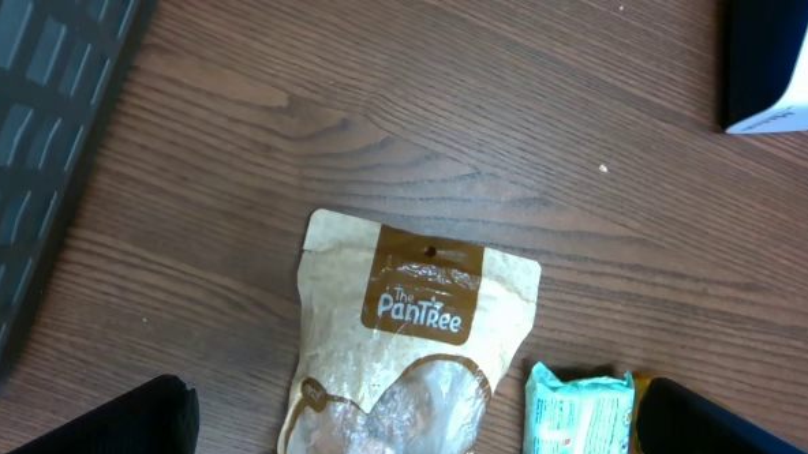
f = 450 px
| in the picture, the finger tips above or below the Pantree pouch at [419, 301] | Below. |
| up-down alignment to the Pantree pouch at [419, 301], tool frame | Down: 7.7 cm. |
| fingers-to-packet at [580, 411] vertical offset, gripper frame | Down: 15.2 cm. |
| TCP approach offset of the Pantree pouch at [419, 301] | 15.7 cm. |
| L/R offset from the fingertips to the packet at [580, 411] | Right: 11.6 cm. |
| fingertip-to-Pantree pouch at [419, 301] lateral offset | Right: 1.0 cm. |
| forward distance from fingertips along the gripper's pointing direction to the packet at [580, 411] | 14.2 cm. |
